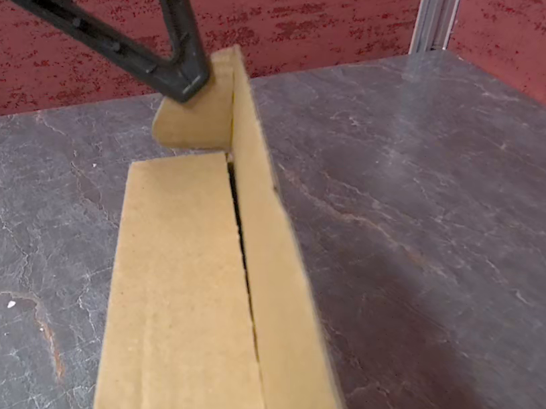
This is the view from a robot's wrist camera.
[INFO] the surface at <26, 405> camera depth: 23.5 centimeters
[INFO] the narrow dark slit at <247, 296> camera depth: 10.9 centimeters
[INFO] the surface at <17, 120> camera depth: 52.9 centimeters
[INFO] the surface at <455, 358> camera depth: 29.4 centimeters
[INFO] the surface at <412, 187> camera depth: 44.3 centimeters
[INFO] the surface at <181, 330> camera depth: 10.2 centimeters
